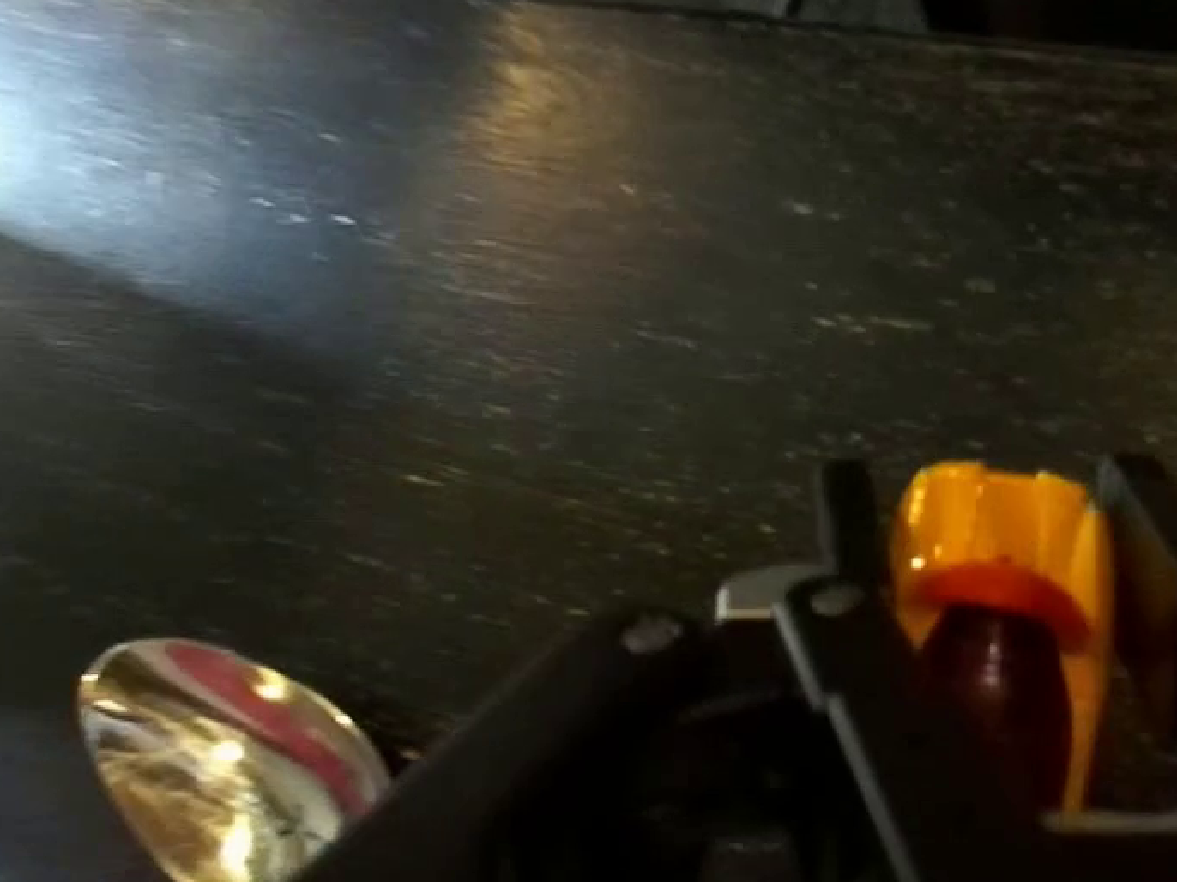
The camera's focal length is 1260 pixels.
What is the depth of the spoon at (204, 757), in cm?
23.5
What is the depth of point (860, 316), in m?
0.24
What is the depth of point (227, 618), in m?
0.26
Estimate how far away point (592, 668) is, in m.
0.12
